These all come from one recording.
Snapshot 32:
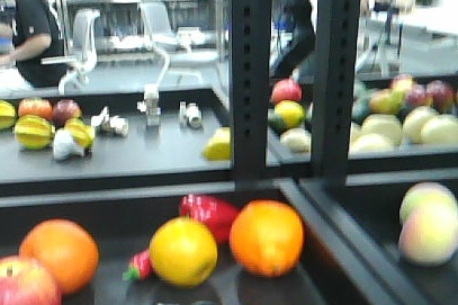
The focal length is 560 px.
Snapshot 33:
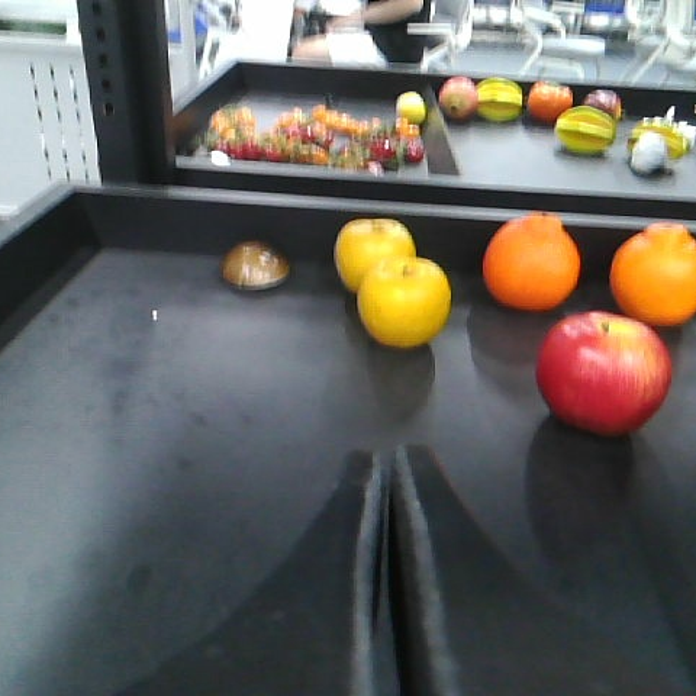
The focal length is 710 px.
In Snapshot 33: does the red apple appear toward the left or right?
Right
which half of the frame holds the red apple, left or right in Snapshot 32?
Left
